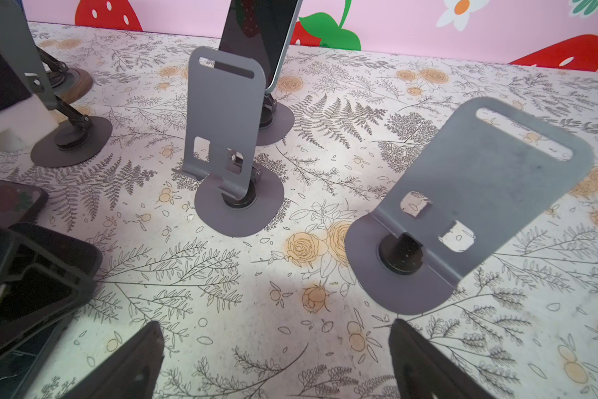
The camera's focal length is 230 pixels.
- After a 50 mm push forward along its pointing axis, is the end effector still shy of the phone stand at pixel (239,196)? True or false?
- True.
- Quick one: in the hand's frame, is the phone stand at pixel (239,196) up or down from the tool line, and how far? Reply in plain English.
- 15 mm up relative to the gripper axis.
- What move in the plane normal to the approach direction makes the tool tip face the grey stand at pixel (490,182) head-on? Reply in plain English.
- 113 mm to the right and 41 mm up, roughly.
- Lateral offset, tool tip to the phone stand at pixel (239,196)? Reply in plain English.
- My estimate is 24 mm to the left.
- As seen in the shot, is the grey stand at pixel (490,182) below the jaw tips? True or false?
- False.
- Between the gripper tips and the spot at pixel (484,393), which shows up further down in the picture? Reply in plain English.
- The spot at pixel (484,393) is further down in the picture.
